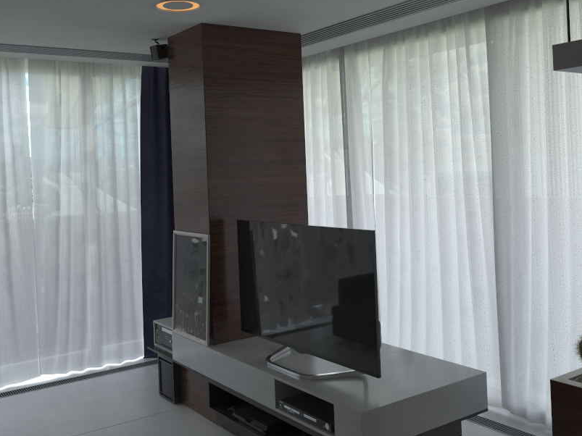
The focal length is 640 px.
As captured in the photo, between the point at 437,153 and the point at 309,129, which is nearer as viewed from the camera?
the point at 437,153

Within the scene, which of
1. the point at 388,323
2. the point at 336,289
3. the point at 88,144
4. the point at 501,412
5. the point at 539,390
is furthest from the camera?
the point at 88,144

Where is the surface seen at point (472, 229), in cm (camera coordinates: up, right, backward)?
(-7, 118, -426)

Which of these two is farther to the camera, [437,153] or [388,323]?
[388,323]

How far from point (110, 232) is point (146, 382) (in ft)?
4.19

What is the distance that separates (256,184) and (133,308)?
1999 mm

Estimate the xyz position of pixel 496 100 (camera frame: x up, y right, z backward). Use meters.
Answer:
(0.74, 1.28, -4.00)

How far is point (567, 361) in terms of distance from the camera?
12.6ft

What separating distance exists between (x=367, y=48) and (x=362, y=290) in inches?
96.4

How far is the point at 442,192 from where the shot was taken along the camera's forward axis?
4.42m

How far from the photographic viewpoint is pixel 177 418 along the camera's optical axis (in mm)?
4279

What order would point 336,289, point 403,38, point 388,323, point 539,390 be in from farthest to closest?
point 388,323 → point 403,38 → point 539,390 → point 336,289

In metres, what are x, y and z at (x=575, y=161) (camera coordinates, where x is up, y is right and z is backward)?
(0.32, 1.59, -3.64)

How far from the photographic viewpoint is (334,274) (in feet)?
10.9

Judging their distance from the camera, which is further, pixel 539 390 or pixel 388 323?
pixel 388 323

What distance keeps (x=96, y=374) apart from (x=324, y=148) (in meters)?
2.64

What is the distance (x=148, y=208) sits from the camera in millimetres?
5589

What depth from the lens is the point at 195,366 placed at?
422cm

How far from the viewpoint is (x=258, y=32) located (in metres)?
4.22

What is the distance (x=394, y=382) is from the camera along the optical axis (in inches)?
131

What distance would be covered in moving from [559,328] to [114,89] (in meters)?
3.86

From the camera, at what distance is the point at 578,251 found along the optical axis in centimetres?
368

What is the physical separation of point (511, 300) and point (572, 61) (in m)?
2.87
